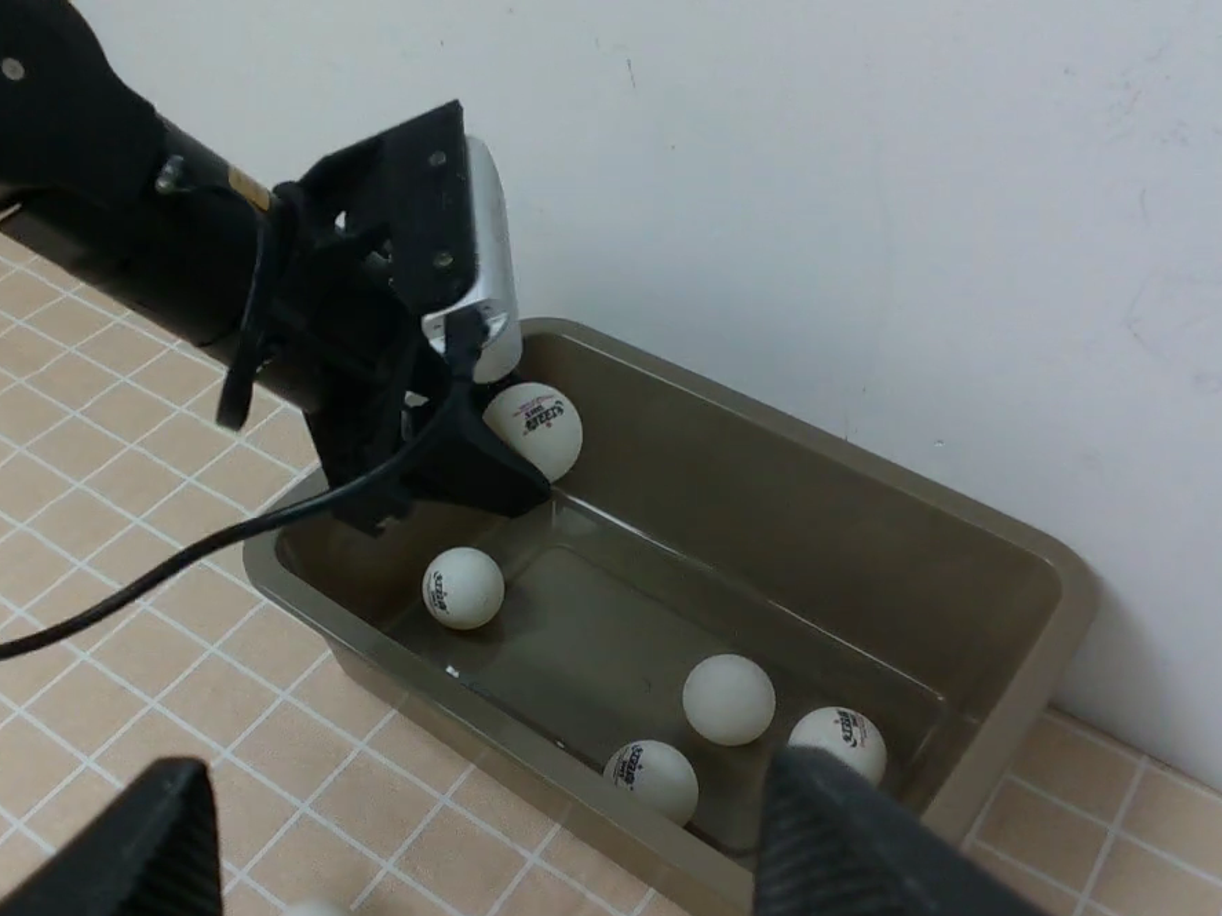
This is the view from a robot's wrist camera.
true width of the ball at pixel [730, 697]: 1.5 inches
